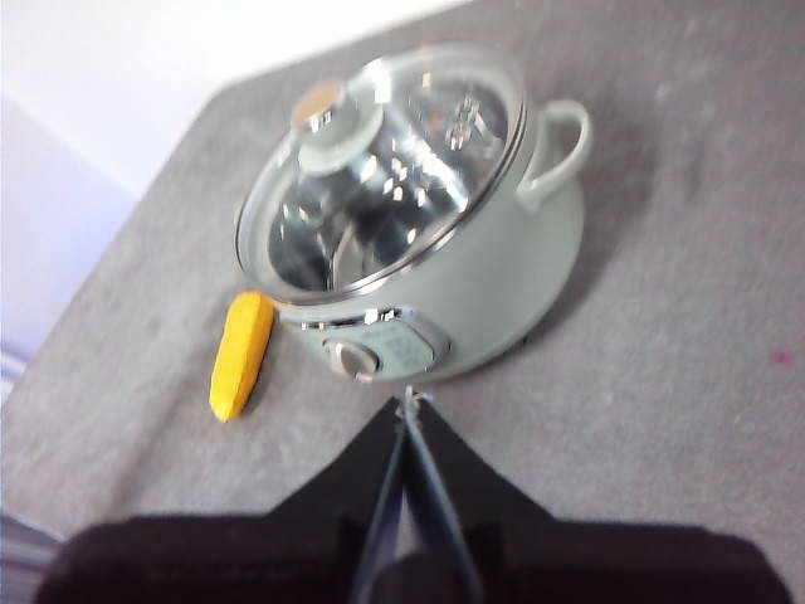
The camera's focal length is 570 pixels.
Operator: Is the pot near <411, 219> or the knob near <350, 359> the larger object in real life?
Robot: The pot.
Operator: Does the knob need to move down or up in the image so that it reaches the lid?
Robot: Up.
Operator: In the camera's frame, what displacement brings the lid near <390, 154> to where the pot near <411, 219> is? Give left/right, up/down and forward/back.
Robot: Right by 1.8 cm, down by 5.2 cm, forward by 2.8 cm.
